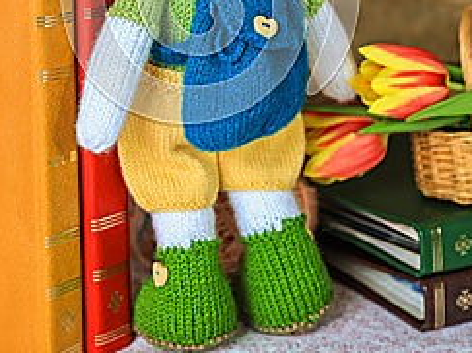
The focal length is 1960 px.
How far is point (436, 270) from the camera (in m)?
1.203
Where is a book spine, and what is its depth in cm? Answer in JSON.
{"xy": [55, 154], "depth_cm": 114.9}
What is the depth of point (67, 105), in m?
1.155
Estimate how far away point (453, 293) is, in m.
1.210
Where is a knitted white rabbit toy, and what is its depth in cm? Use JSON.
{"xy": [218, 41], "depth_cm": 116.1}
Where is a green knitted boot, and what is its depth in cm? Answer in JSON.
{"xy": [284, 280], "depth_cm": 119.6}
